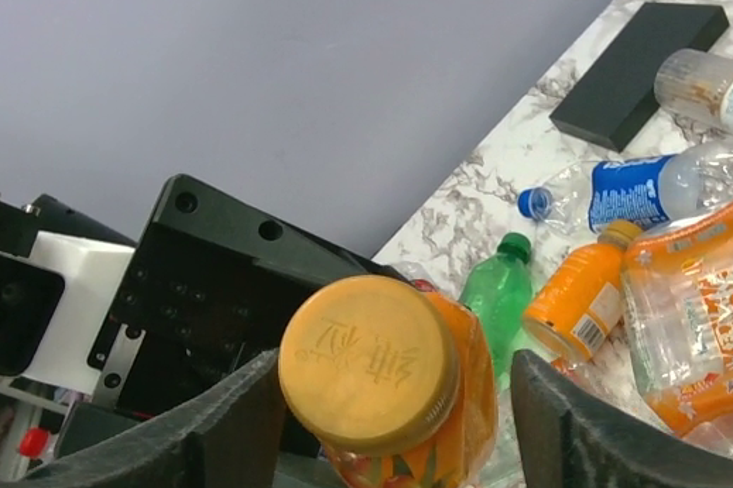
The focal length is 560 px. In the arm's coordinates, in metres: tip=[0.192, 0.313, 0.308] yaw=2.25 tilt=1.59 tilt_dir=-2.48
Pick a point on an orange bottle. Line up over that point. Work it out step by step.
Orange bottle: at (576, 308)
Spot straight below the gripper: (398, 362)
Gap right in the image: about -0.029 m (as if seen from straight overhead; perspective puts the point's pixel right of the landing spot)
Gap up in the image: about 0.181 m
Image right, in the arm's axes = (cos(yaw), sin(yaw)) = (cos(2.25), sin(2.25)) = (-0.628, 0.778)
Image up, in the arm's axes = (-sin(yaw), cos(yaw)) = (-0.778, -0.628)
Move = gap right * image right + gap up * image up = -0.029 * (-0.628, 0.778) + 0.181 * (-0.778, -0.628) = (-0.123, -0.136) m
New position = tip + move = (0.192, 0.313) + (-0.123, -0.136) = (0.069, 0.177) m
Length of the move = sqrt((-0.123)^2 + (-0.136)^2) = 0.183 m
Lined up to begin with (within 0.02 m)? 0.183 >= 0.02, so no
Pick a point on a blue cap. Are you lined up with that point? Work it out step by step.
Blue cap: at (535, 200)
Spot straight below the gripper: (398, 362)
Gap right in the image: about -0.052 m (as if seen from straight overhead; perspective puts the point's pixel right of the landing spot)
Gap up in the image: about 0.350 m
Image right, in the arm's axes = (cos(yaw), sin(yaw)) = (cos(2.25), sin(2.25)) = (-0.628, 0.778)
Image up, in the arm's axes = (-sin(yaw), cos(yaw)) = (-0.778, -0.628)
Move = gap right * image right + gap up * image up = -0.052 * (-0.628, 0.778) + 0.350 * (-0.778, -0.628) = (-0.240, -0.260) m
New position = tip + move = (0.192, 0.313) + (-0.240, -0.260) = (-0.048, 0.053) m
Length of the move = sqrt((-0.240)^2 + (-0.260)^2) = 0.354 m
Lined up (within 0.02 m)? 0.354 >= 0.02, so no
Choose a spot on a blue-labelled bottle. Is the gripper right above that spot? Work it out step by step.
Blue-labelled bottle: at (648, 191)
Spot straight below the gripper: (398, 362)
Gap right in the image: about 0.051 m
Gap up in the image: about 0.260 m
Image right, in the arm's axes = (cos(yaw), sin(yaw)) = (cos(2.25), sin(2.25)) = (-0.628, 0.778)
Image up, in the arm's axes = (-sin(yaw), cos(yaw)) = (-0.778, -0.628)
Move = gap right * image right + gap up * image up = 0.051 * (-0.628, 0.778) + 0.260 * (-0.778, -0.628) = (-0.234, -0.124) m
New position = tip + move = (0.192, 0.313) + (-0.234, -0.124) = (-0.042, 0.189) m
Length of the move = sqrt((-0.234)^2 + (-0.124)^2) = 0.265 m
Lined up (within 0.02 m)? 0.265 >= 0.02, so no
